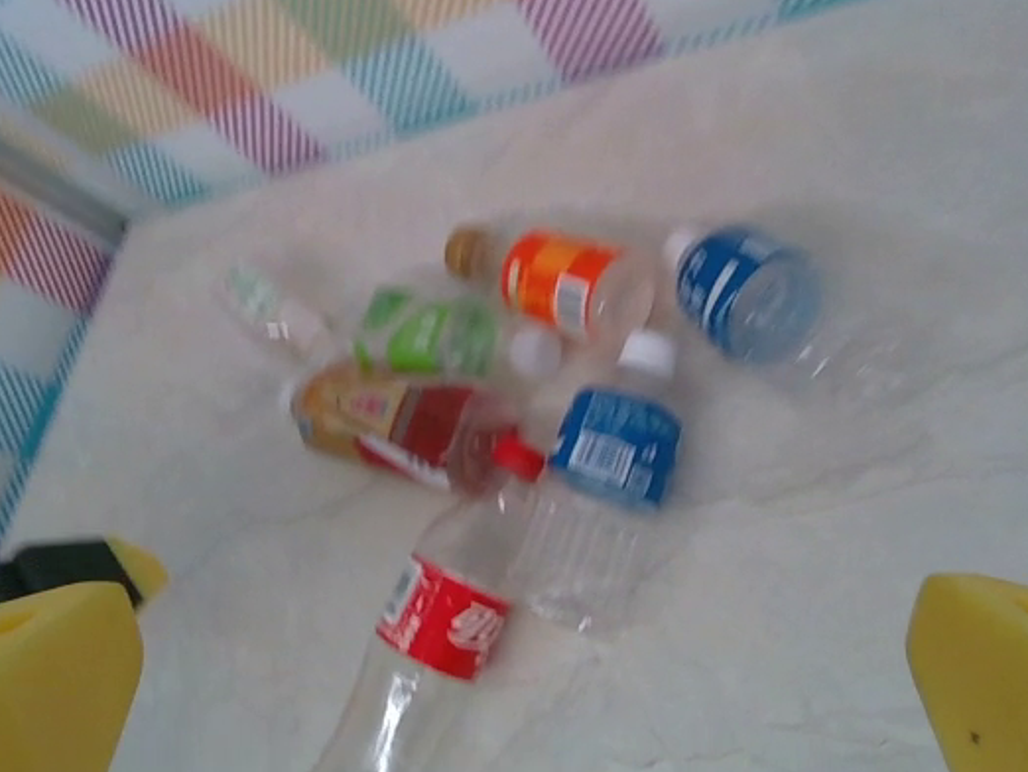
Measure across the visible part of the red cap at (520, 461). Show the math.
True size ≈ 2.9 cm
Endpoints: (498, 441), (536, 475)
Size in the image = sqrt((536 - 498)^2 + (475 - 441)^2) = 51 px
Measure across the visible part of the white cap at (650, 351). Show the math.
True size ≈ 2.9 cm
Endpoints: (624, 344), (673, 358)
Size in the image = sqrt((673 - 624)^2 + (358 - 344)^2) = 51 px
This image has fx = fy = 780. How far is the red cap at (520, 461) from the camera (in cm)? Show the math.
Depth = focal length * true size / size in the image = 780 * 2.9 / 51 = 44.4 cm
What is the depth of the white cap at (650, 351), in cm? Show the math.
Depth = focal length * true size / size in the image = 780 * 2.9 / 51 = 44.4 cm
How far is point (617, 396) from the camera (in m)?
0.40
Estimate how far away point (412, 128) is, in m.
0.72
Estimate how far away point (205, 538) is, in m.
0.59
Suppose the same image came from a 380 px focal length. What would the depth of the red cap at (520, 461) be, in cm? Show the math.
Depth = focal length * true size / size in the image = 380 * 2.9 / 51 = 21.6 cm
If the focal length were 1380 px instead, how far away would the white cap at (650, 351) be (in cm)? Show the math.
Depth = focal length * true size / size in the image = 1380 * 2.9 / 51 = 78.5 cm
